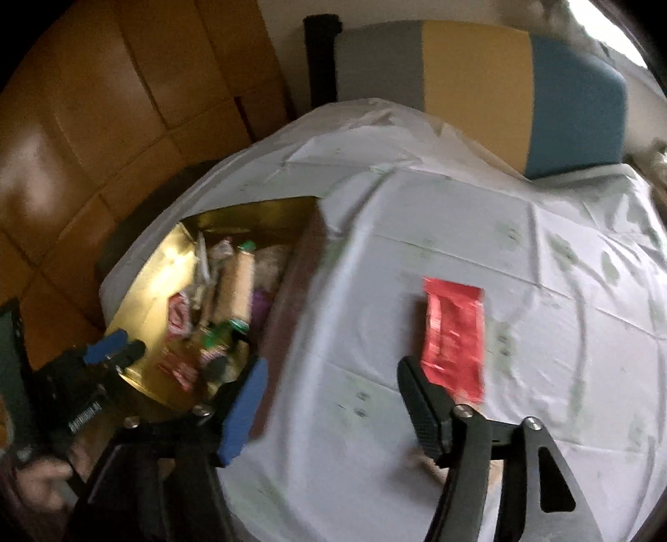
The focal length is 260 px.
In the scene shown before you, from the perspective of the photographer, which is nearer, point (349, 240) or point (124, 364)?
point (124, 364)

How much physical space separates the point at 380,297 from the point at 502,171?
0.70 m

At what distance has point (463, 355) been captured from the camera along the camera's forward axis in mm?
190

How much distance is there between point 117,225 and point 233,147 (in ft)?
2.16

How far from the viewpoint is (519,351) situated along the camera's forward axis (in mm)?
189

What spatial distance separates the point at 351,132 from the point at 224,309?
527mm

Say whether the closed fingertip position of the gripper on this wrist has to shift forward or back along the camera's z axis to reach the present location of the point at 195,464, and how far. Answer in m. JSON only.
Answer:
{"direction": "back", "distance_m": 0.079}

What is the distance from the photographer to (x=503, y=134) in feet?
1.85

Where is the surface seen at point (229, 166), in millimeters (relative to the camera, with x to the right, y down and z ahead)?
(-275, -338, 599)

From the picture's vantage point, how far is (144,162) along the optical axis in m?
0.72

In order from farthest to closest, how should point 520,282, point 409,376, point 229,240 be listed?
point 229,240 → point 520,282 → point 409,376

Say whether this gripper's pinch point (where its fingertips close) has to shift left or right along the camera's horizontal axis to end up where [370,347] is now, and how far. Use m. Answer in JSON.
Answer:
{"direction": "right", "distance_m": 0.034}

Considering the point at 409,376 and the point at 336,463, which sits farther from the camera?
the point at 336,463

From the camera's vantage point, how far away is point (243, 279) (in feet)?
0.78

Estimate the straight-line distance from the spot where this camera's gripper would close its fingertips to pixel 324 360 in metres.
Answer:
0.10

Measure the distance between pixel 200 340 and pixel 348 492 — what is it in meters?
0.19

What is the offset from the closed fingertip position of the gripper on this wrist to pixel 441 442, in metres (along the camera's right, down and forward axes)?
(0.030, 0.006, -0.072)

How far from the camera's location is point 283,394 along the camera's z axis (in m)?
0.21

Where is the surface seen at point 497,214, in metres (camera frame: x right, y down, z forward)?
(0.231, -0.106, 0.290)

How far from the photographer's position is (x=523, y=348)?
190 millimetres

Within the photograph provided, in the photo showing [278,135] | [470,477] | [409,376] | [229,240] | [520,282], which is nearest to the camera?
[470,477]

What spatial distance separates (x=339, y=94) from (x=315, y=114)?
18.8 centimetres

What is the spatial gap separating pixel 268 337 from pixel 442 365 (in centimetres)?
14.4

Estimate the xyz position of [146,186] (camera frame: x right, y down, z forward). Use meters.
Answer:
(-0.738, -0.419, 0.765)

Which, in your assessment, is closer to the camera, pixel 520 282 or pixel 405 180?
pixel 520 282

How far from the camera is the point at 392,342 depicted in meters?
0.22

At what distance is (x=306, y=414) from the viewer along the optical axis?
198 millimetres
